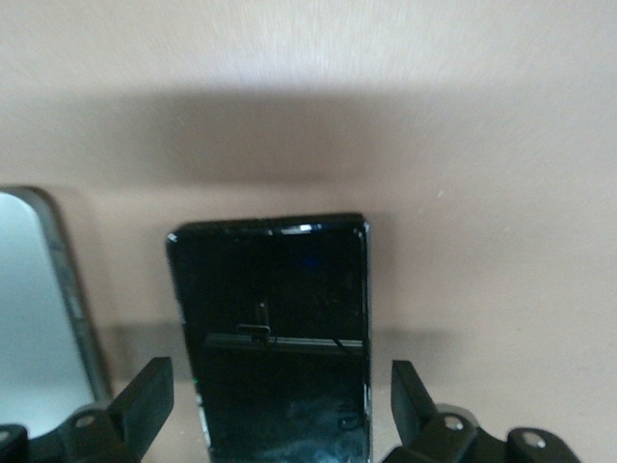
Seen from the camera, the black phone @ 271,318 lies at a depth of 0.14 m.
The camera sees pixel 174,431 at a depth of 0.17 m.
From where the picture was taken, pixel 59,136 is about 0.12 m away.
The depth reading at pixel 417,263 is 0.14 m.
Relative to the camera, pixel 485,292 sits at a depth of 0.14 m.
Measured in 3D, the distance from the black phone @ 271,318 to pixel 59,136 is 0.10 m.
